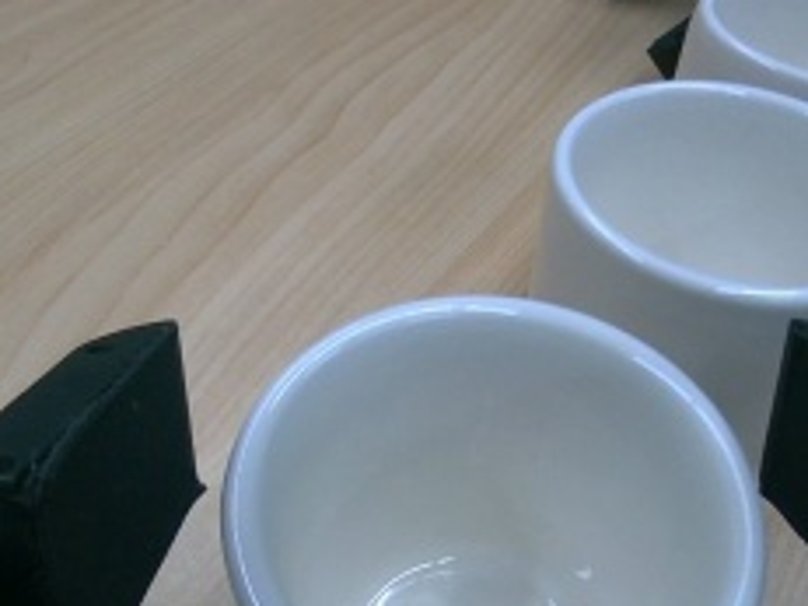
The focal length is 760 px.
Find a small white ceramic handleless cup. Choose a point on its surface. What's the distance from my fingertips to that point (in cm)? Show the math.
Where the fingertips would meet: at (467, 363), depth ≈ 10.8 cm
Small white ceramic handleless cup: at (491, 541), depth ≈ 14.4 cm
Ahead = object depth - fingertip depth = 14.4 - 10.8 = 3.6 cm
Right of the fingertips ≈ 0.6 cm
Down from the fingertips ≈ 3.2 cm
Total distance = √(ahead² + right² + down²) = √(3.6² + 0.6² + 3.2²) = 4.9 cm
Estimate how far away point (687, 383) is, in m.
0.101
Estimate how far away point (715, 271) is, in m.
0.165
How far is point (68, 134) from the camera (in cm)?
25.3
